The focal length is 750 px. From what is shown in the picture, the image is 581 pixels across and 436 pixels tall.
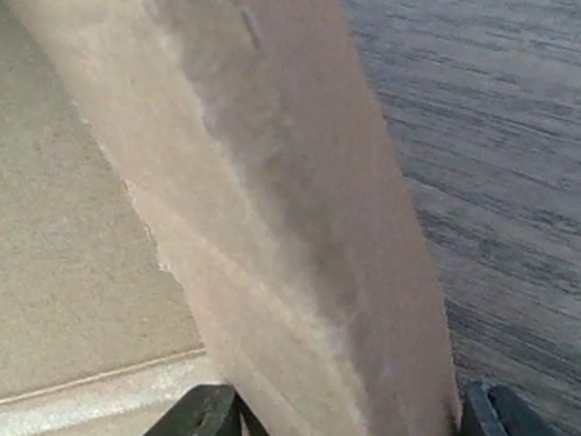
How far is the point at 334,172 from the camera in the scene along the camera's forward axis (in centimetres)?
7.0

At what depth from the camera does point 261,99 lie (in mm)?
62

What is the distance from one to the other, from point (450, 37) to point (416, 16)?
0.010m

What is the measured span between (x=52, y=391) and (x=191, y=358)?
2.9 cm

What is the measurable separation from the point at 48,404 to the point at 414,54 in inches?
3.83

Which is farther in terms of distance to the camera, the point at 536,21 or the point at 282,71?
the point at 536,21

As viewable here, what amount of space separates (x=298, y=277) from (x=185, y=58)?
0.021 metres

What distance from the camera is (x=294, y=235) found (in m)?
0.065

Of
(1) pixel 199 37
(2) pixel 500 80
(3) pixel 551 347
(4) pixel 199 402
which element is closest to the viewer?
(1) pixel 199 37

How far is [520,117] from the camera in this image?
0.438 feet

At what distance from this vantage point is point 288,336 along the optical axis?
0.074 meters

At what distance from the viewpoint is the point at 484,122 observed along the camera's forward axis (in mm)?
136

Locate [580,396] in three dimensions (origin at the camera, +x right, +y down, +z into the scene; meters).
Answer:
(0.042, 0.026, 0.108)

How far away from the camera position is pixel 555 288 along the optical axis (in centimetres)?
11.7

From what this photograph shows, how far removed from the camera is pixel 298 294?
0.068 meters

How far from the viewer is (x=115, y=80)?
2.90 inches

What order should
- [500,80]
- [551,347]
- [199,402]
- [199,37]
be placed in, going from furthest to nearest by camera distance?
[500,80] → [551,347] → [199,402] → [199,37]

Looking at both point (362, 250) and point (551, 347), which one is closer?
point (362, 250)

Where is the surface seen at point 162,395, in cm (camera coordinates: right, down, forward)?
(-2.2, 3.1, 13.4)

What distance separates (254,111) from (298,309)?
1.9 centimetres

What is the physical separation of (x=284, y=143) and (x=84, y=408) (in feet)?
0.305

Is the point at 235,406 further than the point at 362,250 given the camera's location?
Yes

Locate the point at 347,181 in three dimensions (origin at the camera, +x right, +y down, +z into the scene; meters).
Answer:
(0.006, -0.004, 0.073)
